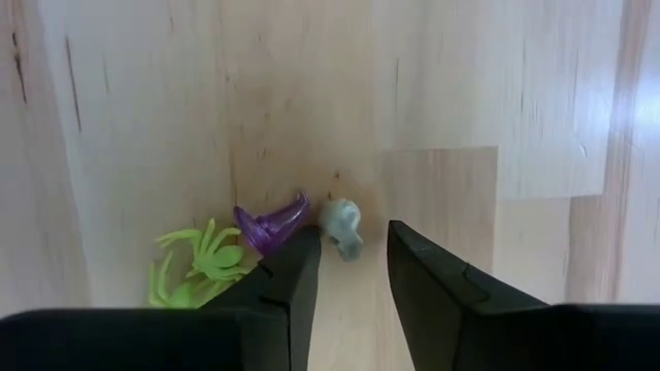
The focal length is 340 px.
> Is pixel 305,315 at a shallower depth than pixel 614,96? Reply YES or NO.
YES
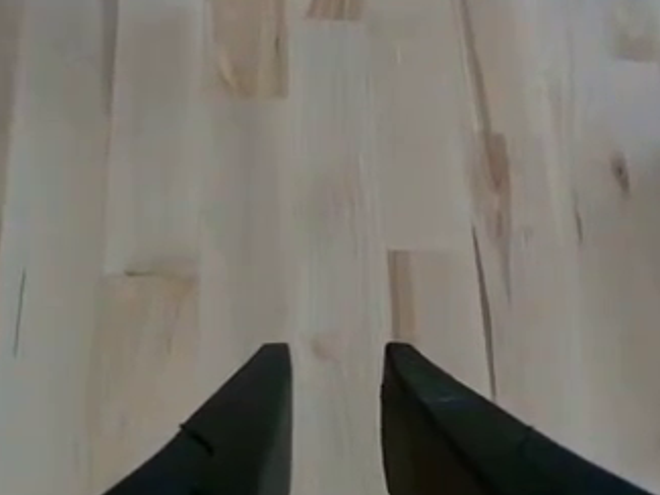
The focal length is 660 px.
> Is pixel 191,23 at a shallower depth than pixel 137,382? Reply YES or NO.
NO
